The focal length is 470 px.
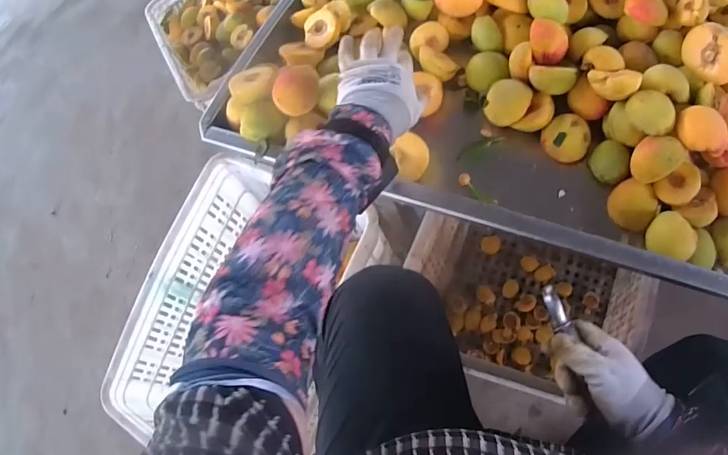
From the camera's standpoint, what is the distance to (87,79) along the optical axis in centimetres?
148.4

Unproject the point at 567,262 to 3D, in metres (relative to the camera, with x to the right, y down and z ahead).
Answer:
(0.394, 0.071, 0.851)

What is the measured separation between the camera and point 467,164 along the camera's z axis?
22.88 inches

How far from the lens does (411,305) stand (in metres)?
0.469

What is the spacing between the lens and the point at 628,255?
0.419m

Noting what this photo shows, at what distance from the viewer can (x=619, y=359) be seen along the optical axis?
362 mm

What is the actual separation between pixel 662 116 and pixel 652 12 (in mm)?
175

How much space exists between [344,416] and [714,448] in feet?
1.218

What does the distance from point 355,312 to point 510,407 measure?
0.474 metres

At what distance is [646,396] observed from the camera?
0.329 metres

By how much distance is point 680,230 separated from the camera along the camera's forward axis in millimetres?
421

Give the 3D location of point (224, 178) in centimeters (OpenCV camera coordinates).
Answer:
(-26.7, -9.1, 86.2)

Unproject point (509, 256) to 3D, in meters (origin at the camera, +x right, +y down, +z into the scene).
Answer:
(0.287, 0.058, 0.898)

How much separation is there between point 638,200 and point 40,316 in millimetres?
1440

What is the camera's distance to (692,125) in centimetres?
41.3

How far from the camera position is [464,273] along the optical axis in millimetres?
920
